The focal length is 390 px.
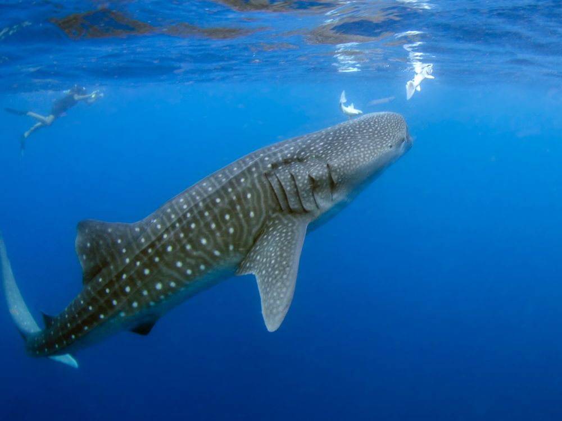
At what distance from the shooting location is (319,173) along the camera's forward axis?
4348mm

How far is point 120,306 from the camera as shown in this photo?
13.8ft

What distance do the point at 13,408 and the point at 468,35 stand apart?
2150cm

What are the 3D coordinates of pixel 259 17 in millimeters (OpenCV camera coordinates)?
(-685, -6297, 12594)

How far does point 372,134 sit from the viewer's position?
4.71 metres

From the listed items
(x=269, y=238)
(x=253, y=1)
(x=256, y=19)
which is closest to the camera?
(x=269, y=238)

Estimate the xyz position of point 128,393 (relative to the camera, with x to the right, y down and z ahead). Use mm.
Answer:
(-5169, 6197, 13117)

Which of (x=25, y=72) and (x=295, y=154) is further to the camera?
(x=25, y=72)

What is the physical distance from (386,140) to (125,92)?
39.4 meters

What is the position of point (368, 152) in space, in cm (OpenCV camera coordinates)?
(102, -67, 448)

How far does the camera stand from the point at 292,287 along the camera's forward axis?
3.64 meters

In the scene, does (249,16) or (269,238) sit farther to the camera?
(249,16)

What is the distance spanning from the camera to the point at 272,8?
11.6m

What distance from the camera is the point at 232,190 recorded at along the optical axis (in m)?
4.23

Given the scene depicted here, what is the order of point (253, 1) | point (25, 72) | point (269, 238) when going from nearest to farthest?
point (269, 238) → point (253, 1) → point (25, 72)

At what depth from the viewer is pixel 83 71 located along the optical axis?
21250mm

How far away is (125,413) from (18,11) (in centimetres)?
1248

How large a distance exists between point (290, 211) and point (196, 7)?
9.70 meters

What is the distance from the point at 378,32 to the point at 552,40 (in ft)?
23.2

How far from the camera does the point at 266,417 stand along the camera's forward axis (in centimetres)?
1274

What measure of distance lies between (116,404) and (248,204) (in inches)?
472

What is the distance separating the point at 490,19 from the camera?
43.0ft

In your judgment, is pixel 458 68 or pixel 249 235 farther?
pixel 458 68
